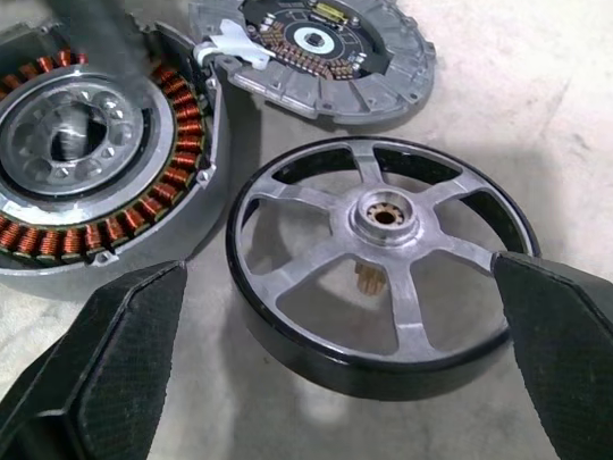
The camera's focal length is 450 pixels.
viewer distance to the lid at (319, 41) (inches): 6
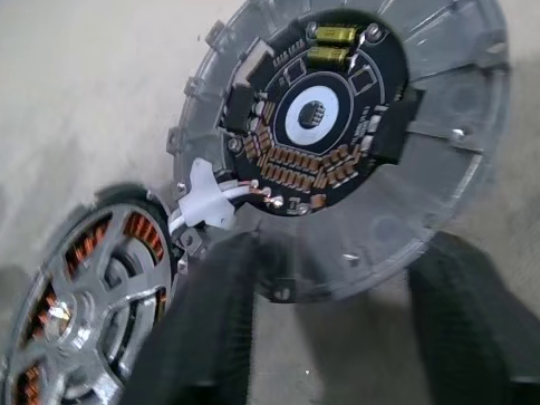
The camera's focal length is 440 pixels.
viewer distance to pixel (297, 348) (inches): 5
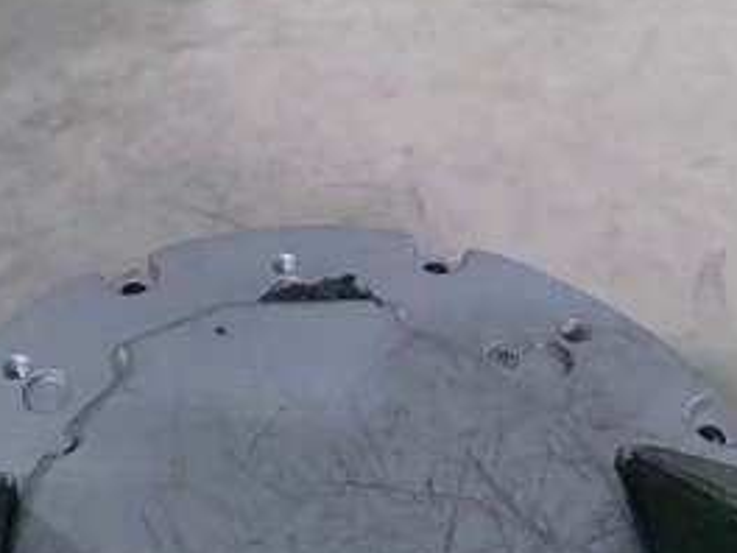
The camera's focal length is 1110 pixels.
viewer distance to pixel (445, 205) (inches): 7
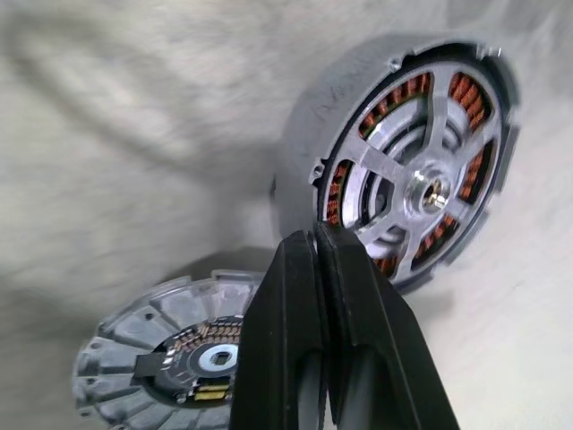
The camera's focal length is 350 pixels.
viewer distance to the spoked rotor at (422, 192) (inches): 5
